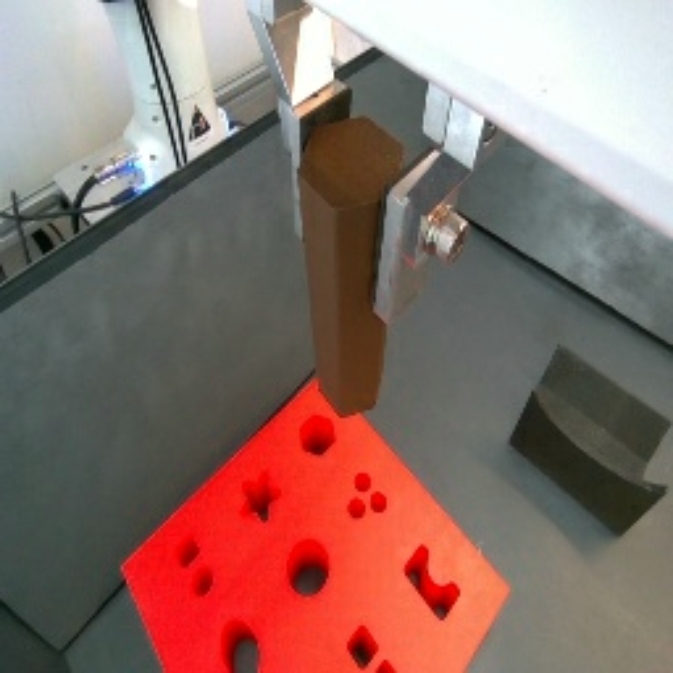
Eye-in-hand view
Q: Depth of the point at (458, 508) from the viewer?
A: about 16.4in
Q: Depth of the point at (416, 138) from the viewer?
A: about 23.3in
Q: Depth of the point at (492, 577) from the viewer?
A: about 13.2in
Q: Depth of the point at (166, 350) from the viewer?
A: about 16.0in
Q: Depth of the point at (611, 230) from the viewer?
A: about 21.3in
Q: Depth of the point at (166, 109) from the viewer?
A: about 21.1in
